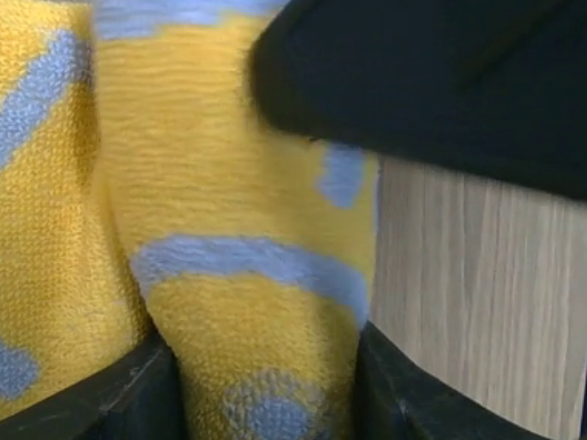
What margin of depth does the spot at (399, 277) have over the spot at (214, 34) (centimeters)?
approximately 9.4 centimetres
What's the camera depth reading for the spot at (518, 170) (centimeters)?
approximately 6.6 centimetres
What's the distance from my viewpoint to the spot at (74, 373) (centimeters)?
approximately 12.7 centimetres
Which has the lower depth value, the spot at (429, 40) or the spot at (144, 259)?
the spot at (429, 40)
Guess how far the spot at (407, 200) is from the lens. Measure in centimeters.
approximately 20.0 centimetres
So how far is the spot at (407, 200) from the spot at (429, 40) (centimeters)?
approximately 13.1 centimetres
